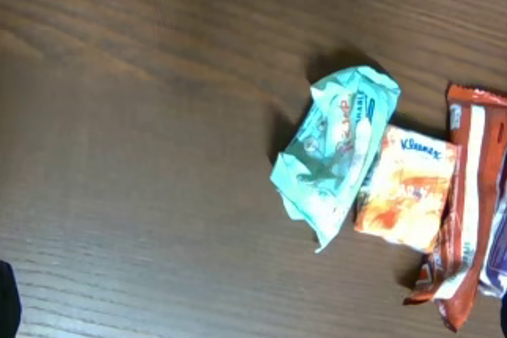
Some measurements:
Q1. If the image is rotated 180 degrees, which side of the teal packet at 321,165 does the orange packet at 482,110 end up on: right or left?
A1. Left

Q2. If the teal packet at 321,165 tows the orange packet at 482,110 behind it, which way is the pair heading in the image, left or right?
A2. Left

